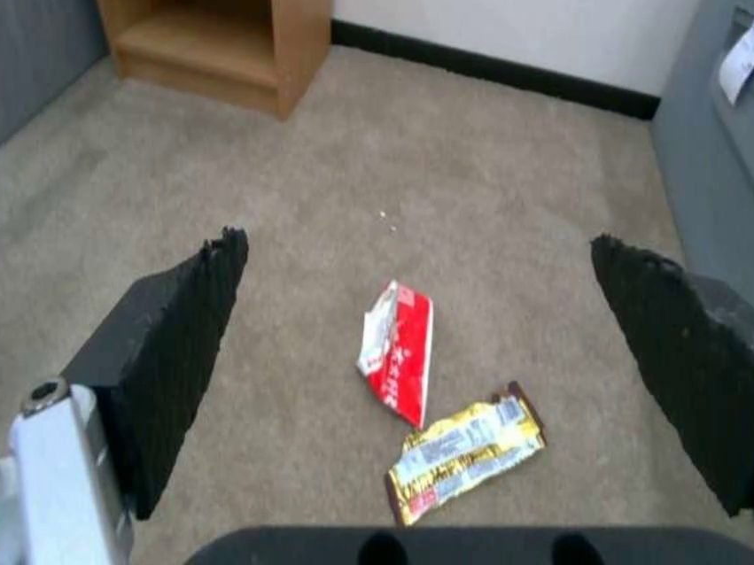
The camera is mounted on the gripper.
Depth of the red-white wrapper @ [397, 352] from the viewer? I'd say 58.5 centimetres.
Jaw opening for the red-white wrapper @ [397, 352]? Somewhere near 9.4 centimetres.
